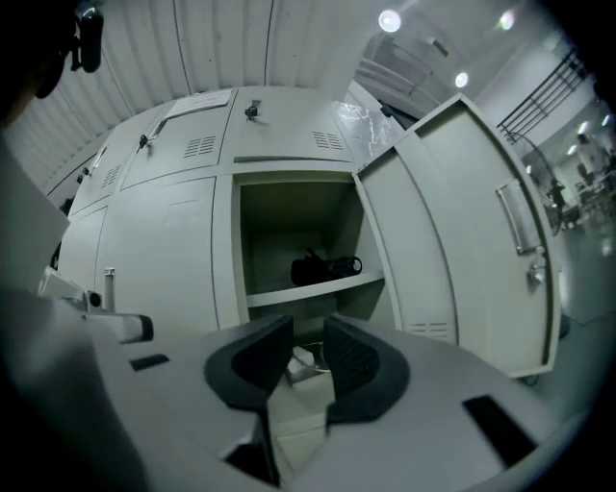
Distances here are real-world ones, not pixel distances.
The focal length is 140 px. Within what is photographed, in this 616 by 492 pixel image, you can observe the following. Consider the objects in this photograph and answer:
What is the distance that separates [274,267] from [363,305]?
1.197 feet

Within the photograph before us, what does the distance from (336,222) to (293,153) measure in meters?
0.297

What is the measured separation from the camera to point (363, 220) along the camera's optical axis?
35.5 cm

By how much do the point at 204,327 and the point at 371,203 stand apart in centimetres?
35.0

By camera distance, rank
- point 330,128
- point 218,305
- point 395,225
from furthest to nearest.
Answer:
point 330,128 → point 395,225 → point 218,305

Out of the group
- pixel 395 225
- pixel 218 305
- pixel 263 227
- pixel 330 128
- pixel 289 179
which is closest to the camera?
pixel 218 305

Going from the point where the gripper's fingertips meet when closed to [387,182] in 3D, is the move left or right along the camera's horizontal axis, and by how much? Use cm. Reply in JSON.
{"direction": "right", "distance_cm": 15.3}

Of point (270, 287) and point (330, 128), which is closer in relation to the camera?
point (330, 128)

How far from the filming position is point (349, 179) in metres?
0.301

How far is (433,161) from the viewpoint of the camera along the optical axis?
0.165 metres

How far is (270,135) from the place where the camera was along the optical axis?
0.881 ft

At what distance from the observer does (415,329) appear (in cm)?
19.5

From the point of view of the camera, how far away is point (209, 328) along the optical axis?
0.517 feet

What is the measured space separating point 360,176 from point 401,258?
7.42 inches

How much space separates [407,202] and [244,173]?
0.944 ft

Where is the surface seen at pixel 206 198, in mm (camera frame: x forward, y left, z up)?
(207, 169, 76)

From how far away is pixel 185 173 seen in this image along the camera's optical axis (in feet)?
0.692

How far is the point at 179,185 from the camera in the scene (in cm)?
20.2

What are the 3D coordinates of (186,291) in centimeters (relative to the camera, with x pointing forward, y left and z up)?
(16.3, 17.1, -6.7)

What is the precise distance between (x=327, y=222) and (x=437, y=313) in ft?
1.564

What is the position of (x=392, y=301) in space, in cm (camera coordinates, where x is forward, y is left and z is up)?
(22.4, -14.7, -10.1)

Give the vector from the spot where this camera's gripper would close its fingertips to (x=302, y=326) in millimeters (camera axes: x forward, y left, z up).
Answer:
(441, 16, -284)

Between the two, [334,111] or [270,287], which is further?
[270,287]

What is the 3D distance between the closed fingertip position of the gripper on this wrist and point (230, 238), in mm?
153

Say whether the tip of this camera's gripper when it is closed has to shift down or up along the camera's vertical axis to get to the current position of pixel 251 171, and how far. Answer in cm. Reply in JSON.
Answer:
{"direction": "up", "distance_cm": 18.4}

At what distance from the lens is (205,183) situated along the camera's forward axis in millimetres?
214
